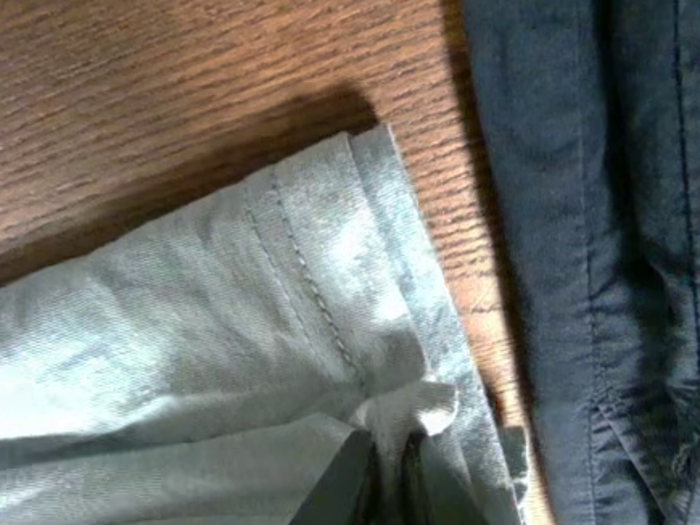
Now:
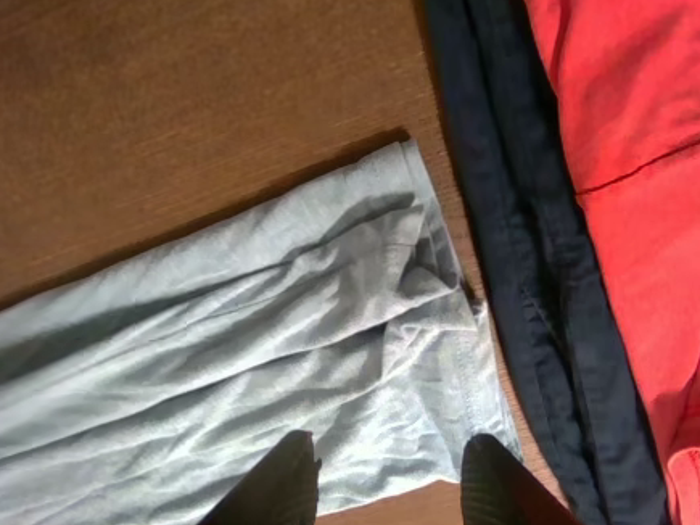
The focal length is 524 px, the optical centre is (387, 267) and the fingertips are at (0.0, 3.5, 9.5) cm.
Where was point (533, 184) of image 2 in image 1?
[686, 244]
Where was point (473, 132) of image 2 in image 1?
[541, 98]
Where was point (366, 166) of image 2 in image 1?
[261, 202]
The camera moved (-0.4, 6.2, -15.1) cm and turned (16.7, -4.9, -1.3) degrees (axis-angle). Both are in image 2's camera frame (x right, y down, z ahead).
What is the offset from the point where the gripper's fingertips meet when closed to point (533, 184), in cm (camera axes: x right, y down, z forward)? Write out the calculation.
Match in image 1: (686, 244)
Lens distortion: small
Corrected for the turn = (686, 244) rotated by (-16.7, 4.9, 1.3) degrees = (759, 411)
Parallax in y = 411 − 184 = 227 px
Pixels from centre = 411 − 267 = 144 px
Depth = (focal length × move down − pixels from centre × move ahead) / parallax = (524 × 6.2 − 144 × (-15.1)) / 227 = (3248.8 − (-2174.4)) / 227 = 5423.2 / 227 = 23.9 cm
Right of the camera = (x − centre x) × depth / focal length = (533 − 387) × 23.9 / 524 = 6.7 cm
Down from the camera = (y − centre y) × depth / focal length = (184 − 267) × 23.9 / 524 = -3.8 cm
From the fingertips = (right, down, depth) − fingertips = (6.7, -3.8, 23.9) − (0.0, 3.5, 9.5) = (6.7, -7.3, 14.4) cm
Between the fingers? no
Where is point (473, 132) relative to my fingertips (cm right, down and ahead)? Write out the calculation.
Match in image 1: (541, 98)
Lens distortion: small
Corrected for the turn = (541, 98) rotated by (-16.7, 4.9, 1.3) degrees = (585, 258)
Parallax in y = 258 − 132 = 126 px
Pixels from centre = 258 − 267 = -9 px
Depth = (focal length × move down − pixels from centre × move ahead) / parallax = (524 × 6.2 − (-9) × (-15.1)) / 126 = (3248.8 − 135.9) / 126 = 3112.9 / 126 = 24.7 cm
Right of the camera = (x − centre x) × depth / focal length = (473 − 387) × 24.7 / 524 = 4.1 cm
Down from the camera = (y − centre y) × depth / focal length = (132 − 267) × 24.7 / 524 = -6.4 cm
From the fingertips = (right, down, depth) − fingertips = (4.1, -6.4, 24.7) − (0.0, 3.5, 9.5) = (4.1, -9.9, 15.2) cm
Between the fingers? no
